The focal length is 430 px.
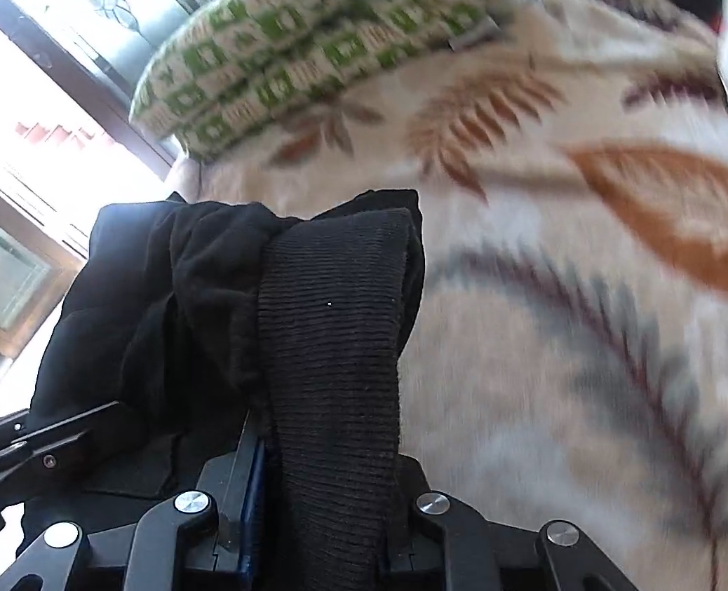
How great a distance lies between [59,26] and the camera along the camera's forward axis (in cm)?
92.3

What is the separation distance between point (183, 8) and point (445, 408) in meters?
1.259

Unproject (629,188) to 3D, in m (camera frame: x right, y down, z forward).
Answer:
(0.174, -0.069, 0.236)

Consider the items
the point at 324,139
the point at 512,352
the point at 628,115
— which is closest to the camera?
the point at 512,352

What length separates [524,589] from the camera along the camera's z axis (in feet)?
0.212

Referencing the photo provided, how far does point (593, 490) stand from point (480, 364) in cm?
9.2

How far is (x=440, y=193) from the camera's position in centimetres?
30.9

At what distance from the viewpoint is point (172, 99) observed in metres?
0.423

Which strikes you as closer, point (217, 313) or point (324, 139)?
point (217, 313)

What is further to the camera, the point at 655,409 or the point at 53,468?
the point at 655,409

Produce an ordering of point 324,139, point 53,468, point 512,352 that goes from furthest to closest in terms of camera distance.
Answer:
1. point 324,139
2. point 512,352
3. point 53,468

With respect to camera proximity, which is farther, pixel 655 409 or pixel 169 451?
pixel 655 409

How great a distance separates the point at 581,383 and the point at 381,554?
0.530ft

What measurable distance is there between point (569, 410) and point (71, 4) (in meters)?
1.526

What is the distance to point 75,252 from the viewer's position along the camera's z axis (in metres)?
1.826

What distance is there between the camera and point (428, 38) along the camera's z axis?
1.380 feet

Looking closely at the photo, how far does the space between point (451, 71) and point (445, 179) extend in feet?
0.547

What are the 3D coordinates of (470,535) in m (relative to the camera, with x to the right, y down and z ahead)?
(0.021, 0.043, 0.068)

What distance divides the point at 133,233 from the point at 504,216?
0.724 ft

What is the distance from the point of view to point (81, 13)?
35.69 inches

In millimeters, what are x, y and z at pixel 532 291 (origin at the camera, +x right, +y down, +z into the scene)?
(97, -3, 234)

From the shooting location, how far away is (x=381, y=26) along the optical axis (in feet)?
1.363

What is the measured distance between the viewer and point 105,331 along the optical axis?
14.4 cm
